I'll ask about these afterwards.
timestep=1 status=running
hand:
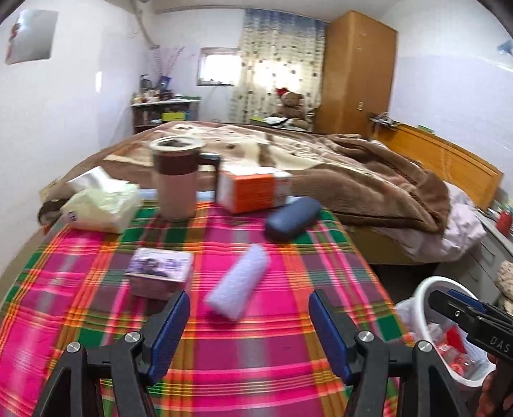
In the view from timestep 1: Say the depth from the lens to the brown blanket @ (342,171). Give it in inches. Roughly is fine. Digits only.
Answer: 31
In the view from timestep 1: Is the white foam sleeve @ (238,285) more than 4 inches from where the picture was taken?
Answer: yep
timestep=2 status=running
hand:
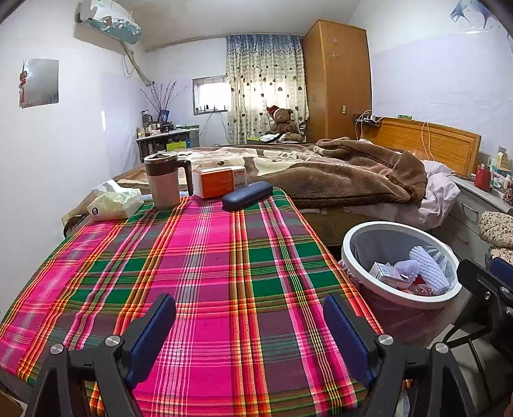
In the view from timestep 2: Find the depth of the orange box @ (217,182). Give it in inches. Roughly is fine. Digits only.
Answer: 22
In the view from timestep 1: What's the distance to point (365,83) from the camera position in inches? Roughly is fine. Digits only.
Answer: 66
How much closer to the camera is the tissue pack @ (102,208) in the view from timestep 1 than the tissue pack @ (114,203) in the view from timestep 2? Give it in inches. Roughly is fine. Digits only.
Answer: 7
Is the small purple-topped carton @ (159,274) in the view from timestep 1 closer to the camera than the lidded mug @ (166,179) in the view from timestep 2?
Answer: yep
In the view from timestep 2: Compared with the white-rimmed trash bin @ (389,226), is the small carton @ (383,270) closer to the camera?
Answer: yep
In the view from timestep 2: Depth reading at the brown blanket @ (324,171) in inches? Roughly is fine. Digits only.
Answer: 35
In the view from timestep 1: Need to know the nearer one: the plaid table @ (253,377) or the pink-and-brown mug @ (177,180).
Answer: plaid table
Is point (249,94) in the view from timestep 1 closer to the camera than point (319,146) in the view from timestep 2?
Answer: nope
